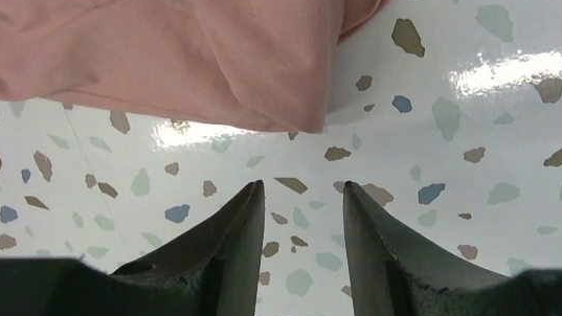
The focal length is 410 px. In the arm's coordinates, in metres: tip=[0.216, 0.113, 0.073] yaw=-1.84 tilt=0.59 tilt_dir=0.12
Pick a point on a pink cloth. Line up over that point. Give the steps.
Pink cloth: pixel (222, 37)
Where the gripper would land: (335, 136)
Gap right in the image ≈ -0.041 m
Gap up in the image ≈ 0.051 m
Image right, in the arm's axes = (cos(yaw), sin(yaw)) = (cos(-1.84), sin(-1.84)) = (-0.266, -0.964)
Image up, in the arm's axes = (-sin(yaw), cos(yaw)) = (0.964, -0.266)
Move = gap right * image right + gap up * image up = -0.041 * (-0.266, -0.964) + 0.051 * (0.964, -0.266) = (0.060, 0.026) m
Target = tip + move = (0.216, 0.113) + (0.060, 0.026) = (0.276, 0.139) m
Distance to move = sqrt(0.060^2 + 0.026^2) = 0.065 m
Lined up to begin with (within 0.02 m)? 0.065 >= 0.02, so no
